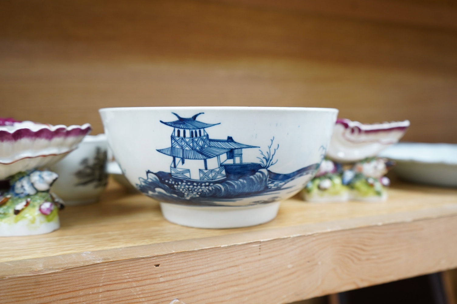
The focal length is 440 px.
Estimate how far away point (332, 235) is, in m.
0.30
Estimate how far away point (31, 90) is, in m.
0.43
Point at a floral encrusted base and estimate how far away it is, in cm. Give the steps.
Position in the image: (349, 182)
Edge pixels: (301, 191), (386, 177)
Size in pixels = sqrt((386 - 301)**2 + (191 - 177)**2) = 86 px
True size ~ 7.5 cm
Depth = focal length * true size / size in pixels = 440 * 7.5 / 86 = 38.4 cm
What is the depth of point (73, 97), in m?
0.45
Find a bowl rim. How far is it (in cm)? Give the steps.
Position in the image: (221, 108)
Edge pixels: (98, 110), (338, 110)
Size in pixels = 338 - 98 = 240 px
True size ~ 14.0 cm
Depth = focal length * true size / size in pixels = 440 * 14.0 / 240 = 25.7 cm
